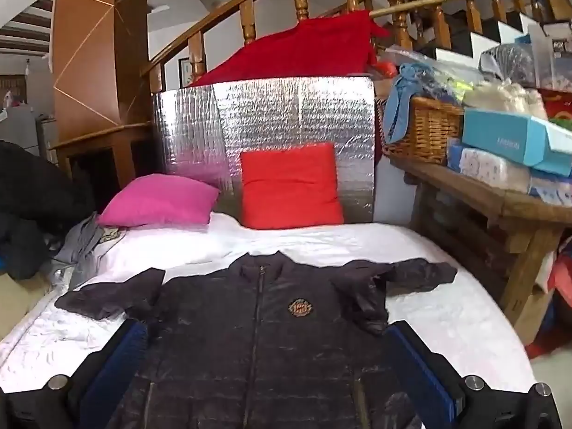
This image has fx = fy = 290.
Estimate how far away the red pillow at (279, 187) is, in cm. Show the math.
Actual size ≈ 38.5 cm
Edges: (243, 190), (337, 183)
Size in pixels = √((337 - 243)² + (190 - 183)²) = 94 px
Distance = focal length × actual size / size in pixels = 290 × 38.5 / 94 = 118.8 cm
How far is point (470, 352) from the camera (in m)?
0.404
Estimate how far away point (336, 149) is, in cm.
117.8
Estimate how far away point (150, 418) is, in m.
0.339
